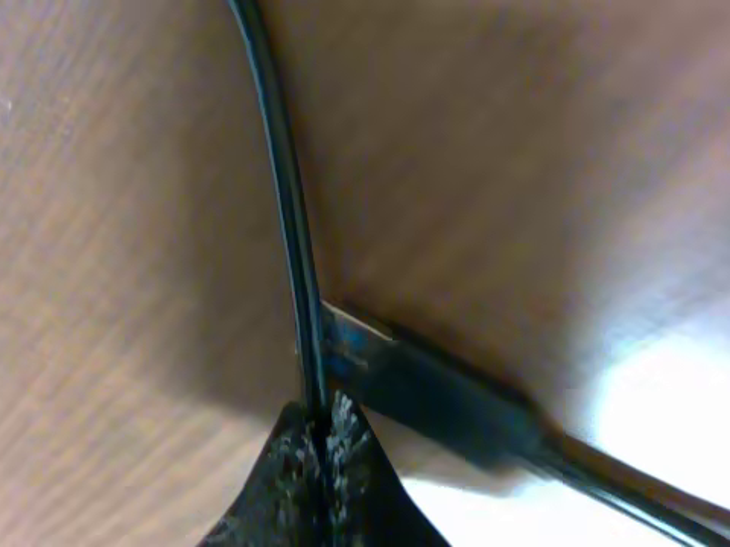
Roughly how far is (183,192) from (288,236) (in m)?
0.02

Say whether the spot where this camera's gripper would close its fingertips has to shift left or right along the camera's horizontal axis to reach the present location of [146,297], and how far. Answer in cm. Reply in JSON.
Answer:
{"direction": "left", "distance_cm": 3.4}

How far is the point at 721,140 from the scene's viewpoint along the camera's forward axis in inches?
2.75

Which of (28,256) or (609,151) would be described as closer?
(609,151)

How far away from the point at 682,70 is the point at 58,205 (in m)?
0.11

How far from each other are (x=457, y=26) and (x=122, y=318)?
0.08m

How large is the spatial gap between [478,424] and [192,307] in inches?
2.24

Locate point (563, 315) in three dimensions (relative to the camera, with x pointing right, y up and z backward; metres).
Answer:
(0.031, -0.007, -0.080)

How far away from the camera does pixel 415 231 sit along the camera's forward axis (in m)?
0.08

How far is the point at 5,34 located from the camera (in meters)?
0.09

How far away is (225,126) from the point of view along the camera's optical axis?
8.2 centimetres

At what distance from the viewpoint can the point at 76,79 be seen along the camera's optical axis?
0.278ft

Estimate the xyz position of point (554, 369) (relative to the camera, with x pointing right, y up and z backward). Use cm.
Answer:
(3.0, -1.6, -8.3)

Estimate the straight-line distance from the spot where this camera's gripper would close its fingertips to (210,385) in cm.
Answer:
2.5

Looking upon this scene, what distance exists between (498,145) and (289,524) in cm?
5.9

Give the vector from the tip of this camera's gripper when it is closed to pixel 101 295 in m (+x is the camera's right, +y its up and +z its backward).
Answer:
(-0.045, 0.030, -0.003)

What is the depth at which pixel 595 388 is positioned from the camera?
83 millimetres

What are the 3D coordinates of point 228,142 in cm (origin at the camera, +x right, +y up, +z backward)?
(-2.3, 2.3, -8.3)

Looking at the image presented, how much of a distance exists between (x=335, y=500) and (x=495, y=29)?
0.07 m

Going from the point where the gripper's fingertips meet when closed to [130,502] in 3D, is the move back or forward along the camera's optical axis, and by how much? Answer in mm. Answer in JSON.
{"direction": "forward", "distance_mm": 18}

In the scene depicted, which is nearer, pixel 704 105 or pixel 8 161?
pixel 704 105

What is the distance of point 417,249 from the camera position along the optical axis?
3.22 inches

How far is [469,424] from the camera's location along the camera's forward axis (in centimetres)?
8.9

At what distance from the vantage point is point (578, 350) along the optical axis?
0.08 m

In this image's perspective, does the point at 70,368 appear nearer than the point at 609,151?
No
